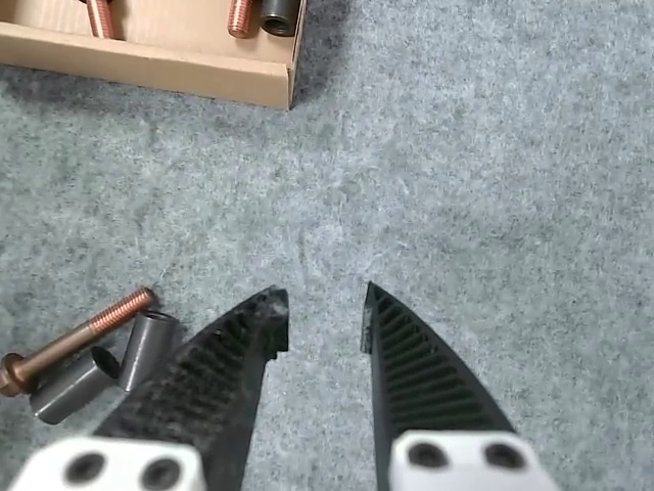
In this picture, how far from the camera is the cardboard box at <153, 67>?
200 mm
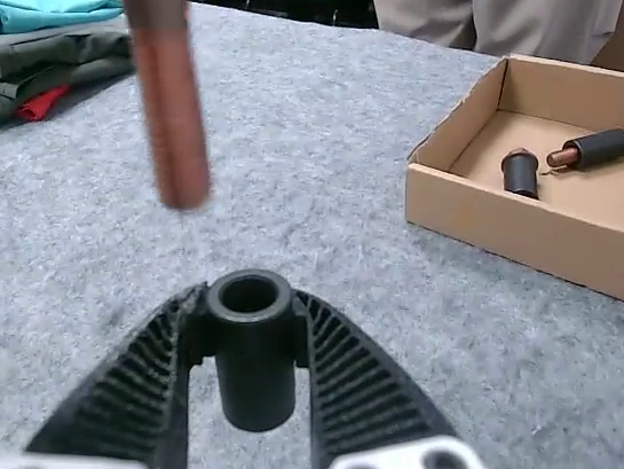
In this picture, how far from the camera is point <258, 365>?
123 mm
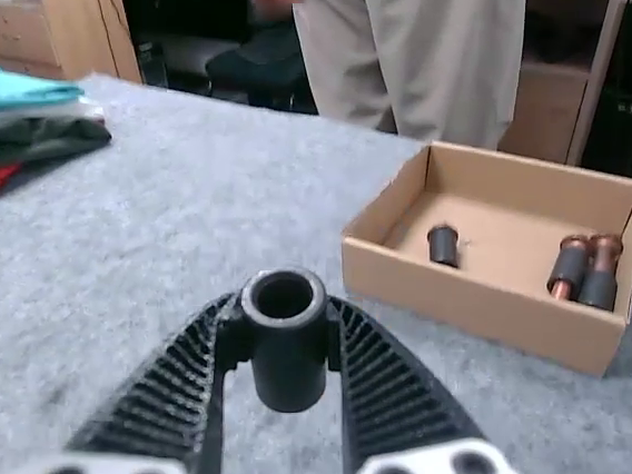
In this picture, how far from the camera is the box at <472, 302>?
276 mm
